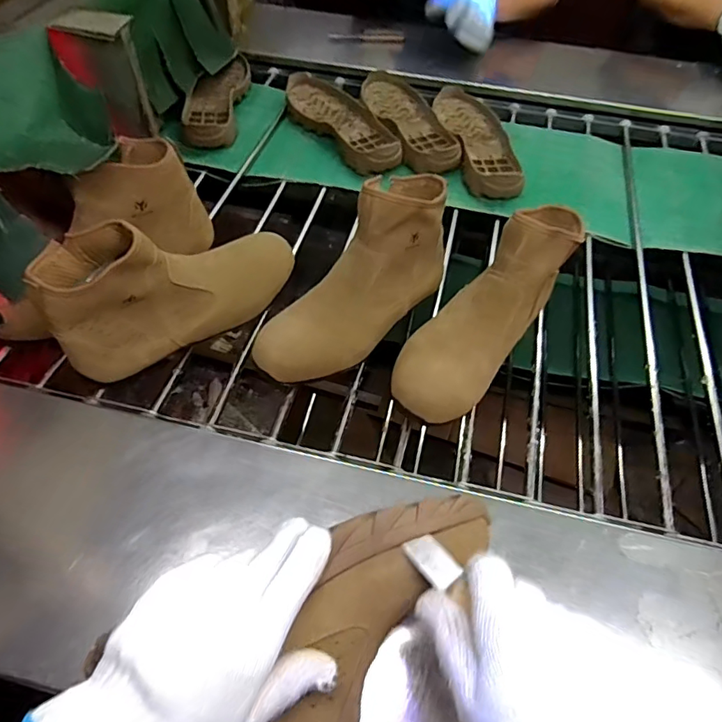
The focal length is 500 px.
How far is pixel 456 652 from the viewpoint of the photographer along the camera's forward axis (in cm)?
29.2

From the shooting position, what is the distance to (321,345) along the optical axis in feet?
1.818

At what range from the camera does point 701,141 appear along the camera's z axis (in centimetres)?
92.3

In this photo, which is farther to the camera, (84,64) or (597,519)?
(84,64)

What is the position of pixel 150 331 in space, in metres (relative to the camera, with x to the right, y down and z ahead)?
(-0.228, -0.032, 0.547)

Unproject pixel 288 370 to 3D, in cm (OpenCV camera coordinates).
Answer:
(-7.8, 1.1, 54.5)

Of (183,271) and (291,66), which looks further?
(291,66)

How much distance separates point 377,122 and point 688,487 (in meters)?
1.061

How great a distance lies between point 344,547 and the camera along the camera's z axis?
0.351 metres

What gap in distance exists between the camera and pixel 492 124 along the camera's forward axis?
89.1 centimetres

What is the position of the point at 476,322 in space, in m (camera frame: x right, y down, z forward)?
(0.126, -0.042, 0.549)

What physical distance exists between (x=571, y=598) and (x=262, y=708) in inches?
10.86

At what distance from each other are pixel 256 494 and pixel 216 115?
70.3 centimetres

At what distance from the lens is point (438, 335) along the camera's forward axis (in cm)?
55.5

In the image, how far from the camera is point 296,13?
119.0 cm

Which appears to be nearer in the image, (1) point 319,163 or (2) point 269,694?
(2) point 269,694

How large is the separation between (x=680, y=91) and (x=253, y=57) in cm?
87.3

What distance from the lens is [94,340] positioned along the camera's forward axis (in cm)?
52.0

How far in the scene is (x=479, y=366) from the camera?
0.544m

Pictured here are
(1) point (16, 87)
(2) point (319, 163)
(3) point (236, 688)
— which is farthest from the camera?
(2) point (319, 163)

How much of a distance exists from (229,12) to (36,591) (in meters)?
1.029

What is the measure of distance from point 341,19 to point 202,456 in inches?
45.10

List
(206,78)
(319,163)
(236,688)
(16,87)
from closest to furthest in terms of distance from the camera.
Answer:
(236,688)
(16,87)
(319,163)
(206,78)
